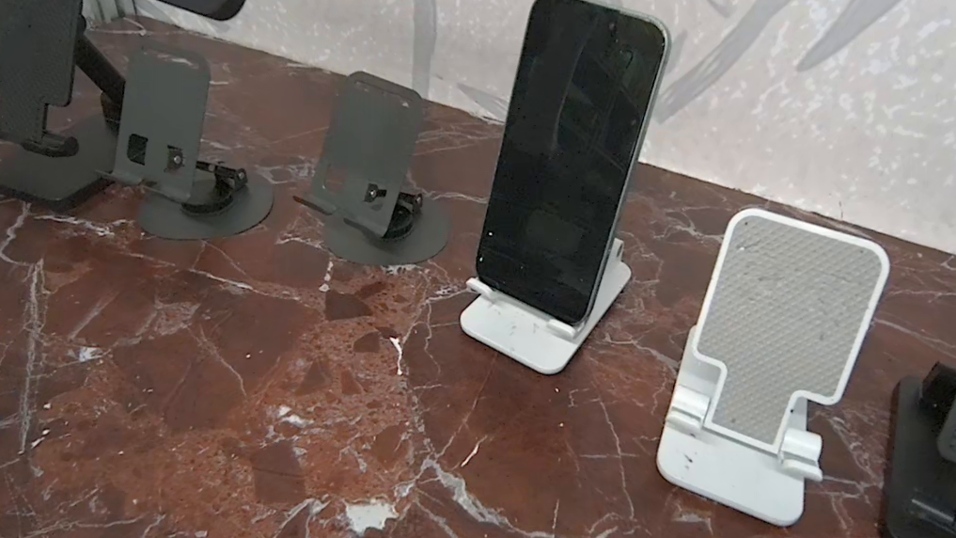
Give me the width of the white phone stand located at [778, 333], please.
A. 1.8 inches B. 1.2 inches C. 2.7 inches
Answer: C
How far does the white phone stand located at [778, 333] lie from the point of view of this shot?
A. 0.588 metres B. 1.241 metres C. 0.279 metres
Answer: C
